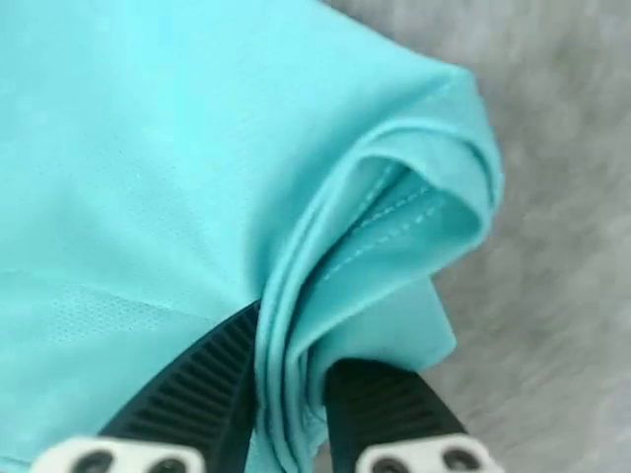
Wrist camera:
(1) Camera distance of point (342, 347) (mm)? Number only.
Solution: 109
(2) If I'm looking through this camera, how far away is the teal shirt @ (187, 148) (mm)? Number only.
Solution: 120
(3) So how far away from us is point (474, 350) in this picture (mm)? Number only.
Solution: 165
